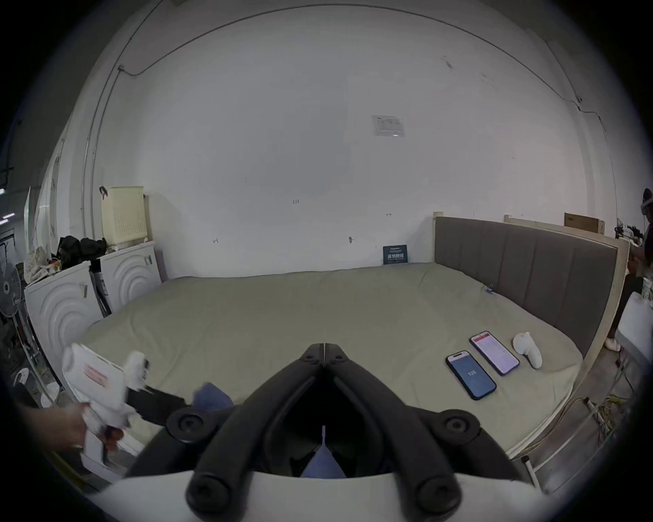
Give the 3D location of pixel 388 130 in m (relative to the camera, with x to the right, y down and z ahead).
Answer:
(0.426, -0.906, 1.095)

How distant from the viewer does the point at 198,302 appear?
82.6 cm

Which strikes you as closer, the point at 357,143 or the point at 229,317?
the point at 229,317

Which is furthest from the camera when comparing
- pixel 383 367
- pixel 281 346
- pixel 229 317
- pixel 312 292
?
pixel 312 292

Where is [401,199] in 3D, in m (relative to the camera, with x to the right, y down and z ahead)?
(0.510, -0.420, 1.212)

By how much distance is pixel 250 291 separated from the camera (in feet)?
3.186

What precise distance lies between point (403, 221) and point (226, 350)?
1.245m

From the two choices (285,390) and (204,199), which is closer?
(285,390)

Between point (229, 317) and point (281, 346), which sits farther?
point (229, 317)

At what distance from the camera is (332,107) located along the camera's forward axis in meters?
1.058

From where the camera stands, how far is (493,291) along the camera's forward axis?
0.590 m

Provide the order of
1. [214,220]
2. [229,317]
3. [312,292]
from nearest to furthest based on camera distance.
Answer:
[229,317], [312,292], [214,220]

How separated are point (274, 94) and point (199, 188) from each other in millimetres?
889

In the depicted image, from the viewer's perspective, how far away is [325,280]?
1062 millimetres

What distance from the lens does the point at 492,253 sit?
61.8cm

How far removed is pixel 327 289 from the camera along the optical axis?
0.931 m

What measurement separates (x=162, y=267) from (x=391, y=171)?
2.034 metres

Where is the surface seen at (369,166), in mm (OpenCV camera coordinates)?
(284, -632, 1162)

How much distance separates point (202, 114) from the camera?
1024mm

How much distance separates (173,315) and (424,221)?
159.1 cm

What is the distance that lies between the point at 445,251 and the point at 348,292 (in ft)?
2.193

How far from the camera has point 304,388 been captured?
68mm

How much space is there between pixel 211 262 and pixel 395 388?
1.438 metres
